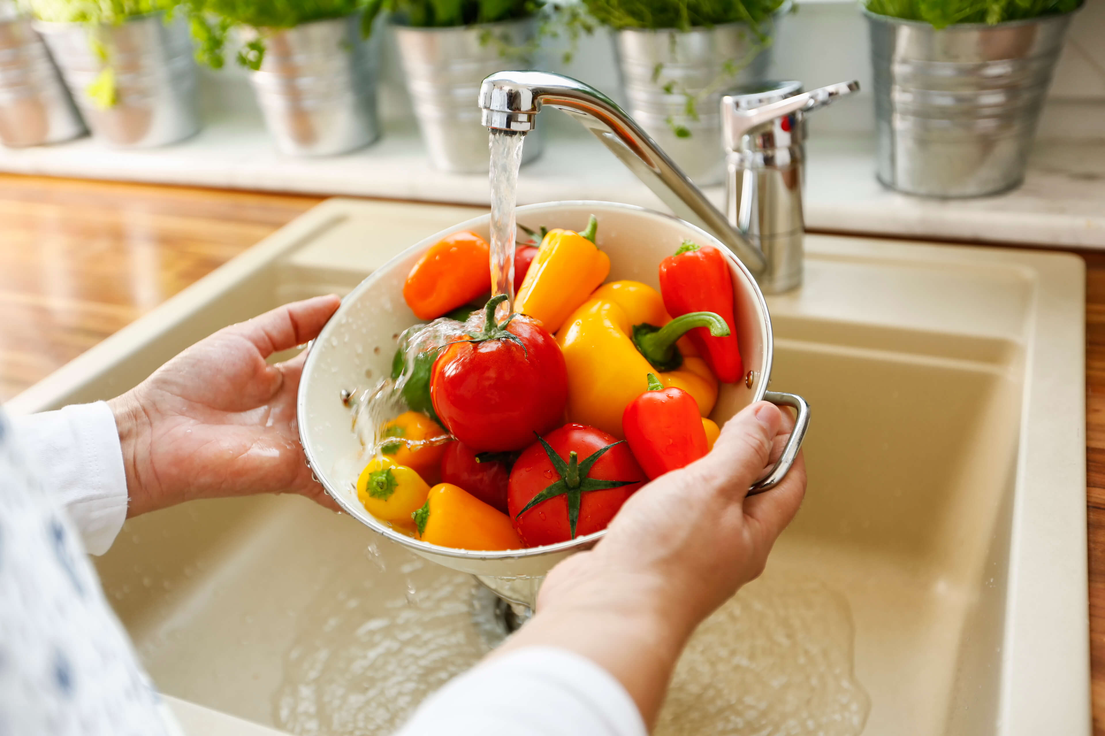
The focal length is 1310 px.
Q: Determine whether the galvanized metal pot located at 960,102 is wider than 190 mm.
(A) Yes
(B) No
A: (B) No
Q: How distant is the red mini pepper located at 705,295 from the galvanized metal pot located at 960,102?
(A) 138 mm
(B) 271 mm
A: (B) 271 mm
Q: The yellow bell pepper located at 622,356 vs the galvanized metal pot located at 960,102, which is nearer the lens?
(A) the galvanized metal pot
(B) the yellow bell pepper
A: (B) the yellow bell pepper
